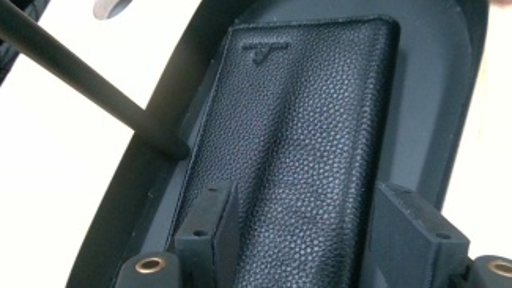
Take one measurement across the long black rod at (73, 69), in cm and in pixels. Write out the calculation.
Actual size ≈ 1.1 cm
Opposite edges: (65, 82), (81, 60)
Size in pixels = √((81 - 65)² + (82 - 60)²) = 27 px
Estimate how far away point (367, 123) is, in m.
0.158
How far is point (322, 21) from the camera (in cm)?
18.1
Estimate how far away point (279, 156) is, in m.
0.164
